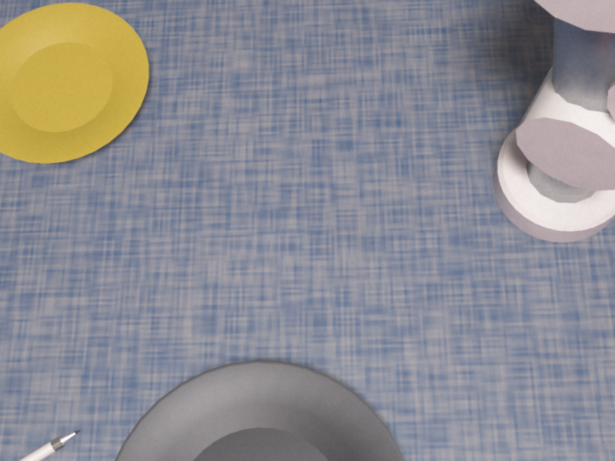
the plate at pixel (68, 81) vs pixel (575, 130) nearer:
pixel (575, 130)
spatial distance the plate at pixel (68, 81) to pixel (242, 331):
30.5 cm
viewer distance to pixel (560, 210):
70.5 cm
pixel (97, 132) camera range:
78.6 cm
viewer distance to pixel (221, 273):
74.1 cm
lens-to-pixel (134, 50) distance:
81.3 cm
pixel (570, 274) camera distance:
72.1 cm
